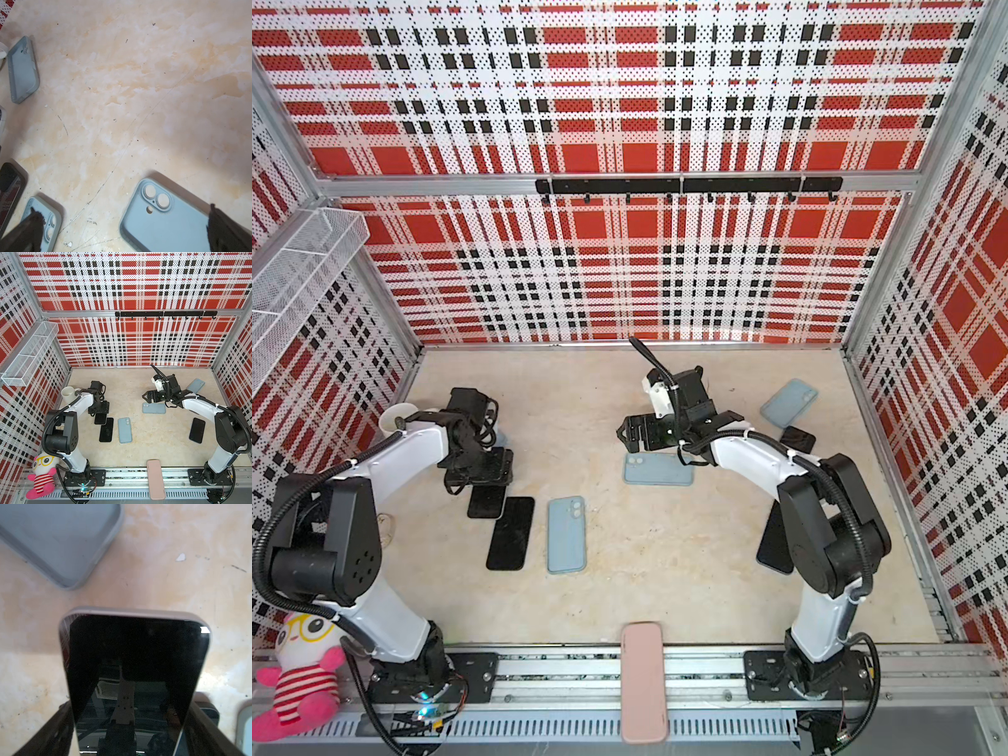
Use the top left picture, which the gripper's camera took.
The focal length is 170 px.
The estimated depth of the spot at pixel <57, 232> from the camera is 23.7 cm.
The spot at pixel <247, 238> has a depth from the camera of 7.1 cm.
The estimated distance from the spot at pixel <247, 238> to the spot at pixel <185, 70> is 19.3 cm.
